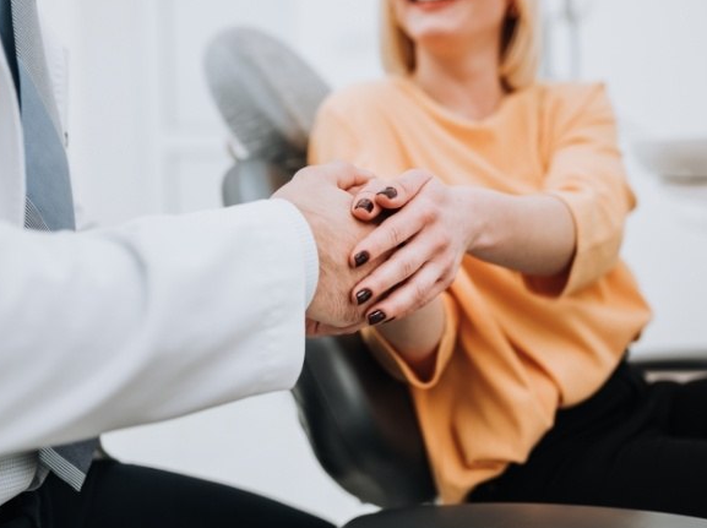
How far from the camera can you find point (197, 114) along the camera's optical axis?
3.98m

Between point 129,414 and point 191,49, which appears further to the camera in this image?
point 191,49

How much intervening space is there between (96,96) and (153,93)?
275 millimetres

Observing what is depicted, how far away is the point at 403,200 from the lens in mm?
660

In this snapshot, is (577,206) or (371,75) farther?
(371,75)

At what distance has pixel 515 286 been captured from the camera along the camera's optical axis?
0.92 m

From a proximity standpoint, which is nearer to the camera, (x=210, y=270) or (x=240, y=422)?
(x=210, y=270)

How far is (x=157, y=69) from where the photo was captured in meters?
3.86

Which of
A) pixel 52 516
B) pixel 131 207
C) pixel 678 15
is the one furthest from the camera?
pixel 131 207

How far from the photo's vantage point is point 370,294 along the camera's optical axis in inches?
23.6

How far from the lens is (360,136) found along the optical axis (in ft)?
3.11

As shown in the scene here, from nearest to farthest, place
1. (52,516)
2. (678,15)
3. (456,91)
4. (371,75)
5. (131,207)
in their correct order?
(52,516), (456,91), (678,15), (371,75), (131,207)

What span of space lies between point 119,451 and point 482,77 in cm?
176

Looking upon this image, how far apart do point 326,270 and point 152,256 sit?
0.50ft

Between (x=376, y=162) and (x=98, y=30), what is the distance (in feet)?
10.7

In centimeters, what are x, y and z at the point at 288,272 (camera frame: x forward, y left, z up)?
(51, 4, -1)

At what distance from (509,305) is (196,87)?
331cm

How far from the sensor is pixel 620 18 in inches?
91.2

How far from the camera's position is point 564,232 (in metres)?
0.85

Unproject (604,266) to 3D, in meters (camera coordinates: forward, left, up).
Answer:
(0.91, -0.30, 0.00)

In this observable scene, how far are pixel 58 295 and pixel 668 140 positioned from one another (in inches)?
42.9

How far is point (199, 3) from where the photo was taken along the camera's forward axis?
385 cm

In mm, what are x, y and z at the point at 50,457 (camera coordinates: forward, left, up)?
(590, 231, -148)
